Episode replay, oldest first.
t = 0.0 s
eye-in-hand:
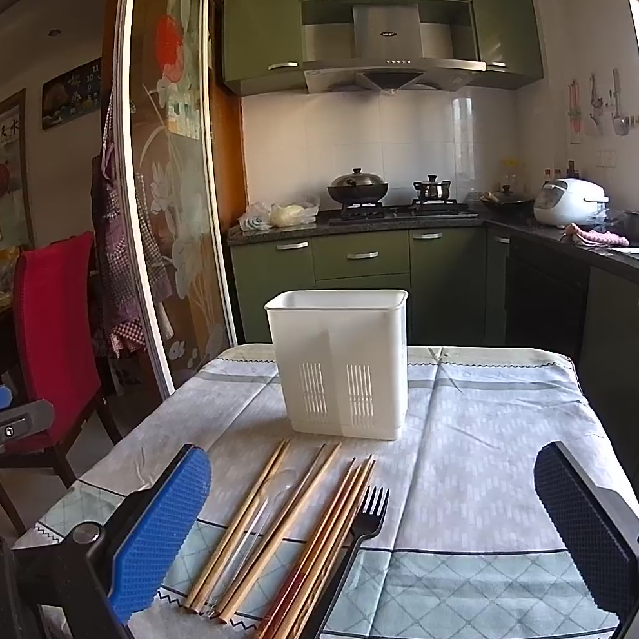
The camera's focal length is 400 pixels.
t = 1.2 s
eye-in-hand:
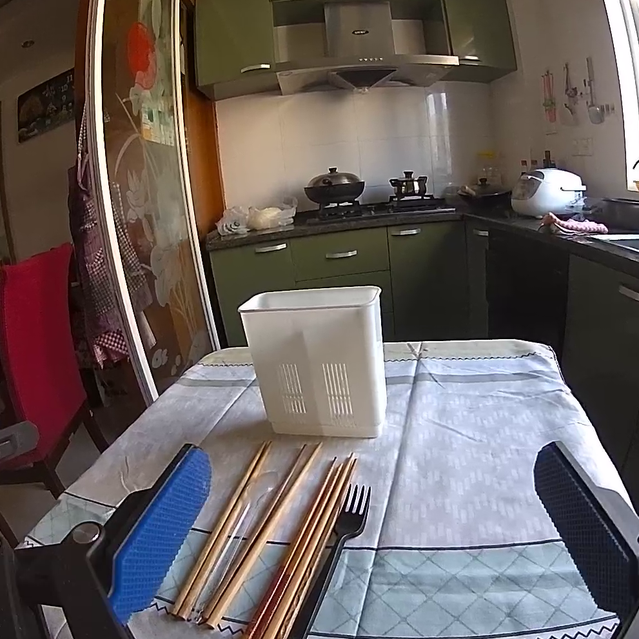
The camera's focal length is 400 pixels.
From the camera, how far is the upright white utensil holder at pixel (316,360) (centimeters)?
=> 40.2 centimetres
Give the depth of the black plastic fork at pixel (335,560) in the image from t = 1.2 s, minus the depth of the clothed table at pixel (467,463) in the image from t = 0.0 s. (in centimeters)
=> -10.5 centimetres
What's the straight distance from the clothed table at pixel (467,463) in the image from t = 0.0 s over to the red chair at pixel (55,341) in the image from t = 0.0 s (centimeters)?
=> 118.0 centimetres
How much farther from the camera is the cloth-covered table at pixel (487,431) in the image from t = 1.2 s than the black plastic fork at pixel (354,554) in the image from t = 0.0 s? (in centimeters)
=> 13.2 centimetres
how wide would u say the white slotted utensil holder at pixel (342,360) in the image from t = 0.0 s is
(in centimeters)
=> 14.1 centimetres
